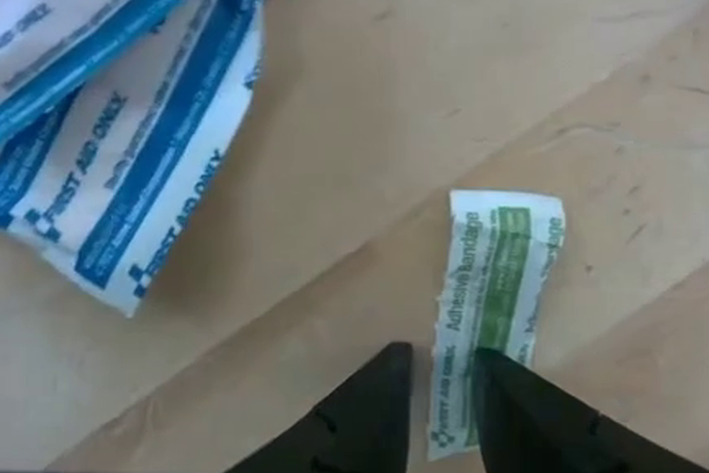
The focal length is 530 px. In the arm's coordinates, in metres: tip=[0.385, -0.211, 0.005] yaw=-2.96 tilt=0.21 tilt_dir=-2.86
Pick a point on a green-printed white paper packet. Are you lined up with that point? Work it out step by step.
Green-printed white paper packet: pixel (492, 298)
Going straight down, the gripper lands at: (431, 369)
Offset right in the image ≈ 0.010 m
Offset up in the image ≈ 0.016 m
Image right, in the arm's axes = (cos(yaw), sin(yaw)) = (cos(-2.96), sin(-2.96)) = (-0.984, -0.181)
Image up, in the arm's axes = (-sin(yaw), cos(yaw)) = (0.181, -0.984)
Move = offset right * image right + offset up * image up = 0.010 * (-0.984, -0.181) + 0.016 * (0.181, -0.984) = (-0.007, -0.018) m
Goal = tip + move = (0.385, -0.211) + (-0.007, -0.018) = (0.378, -0.229) m
Distance to move = sqrt((-0.007)^2 + (-0.018)^2) = 0.019 m
Lined up (within 0.02 m)? 0.019 < 0.02, so yes
